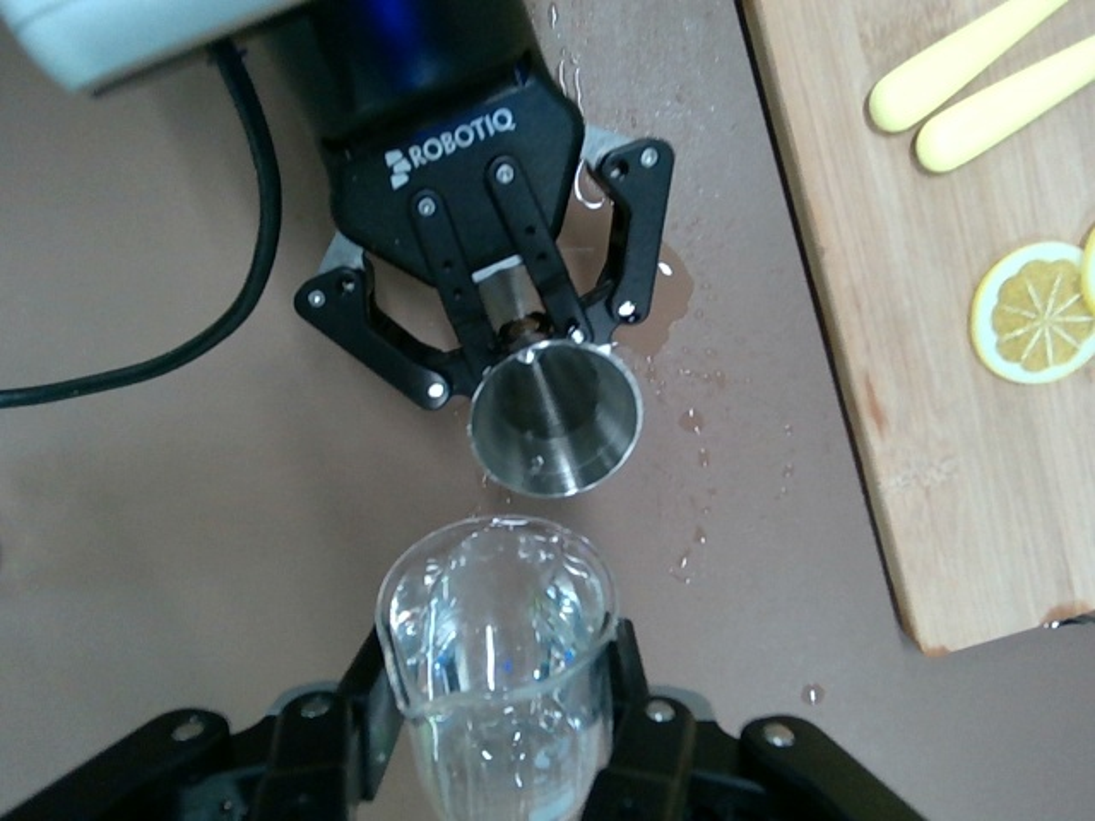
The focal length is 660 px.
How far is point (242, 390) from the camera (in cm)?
30.9
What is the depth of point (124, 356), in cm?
30.6
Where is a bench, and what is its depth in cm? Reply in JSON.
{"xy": [206, 548], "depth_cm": 32.6}
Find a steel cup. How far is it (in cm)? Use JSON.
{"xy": [556, 421], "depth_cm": 18.5}
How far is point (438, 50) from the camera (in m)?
0.141
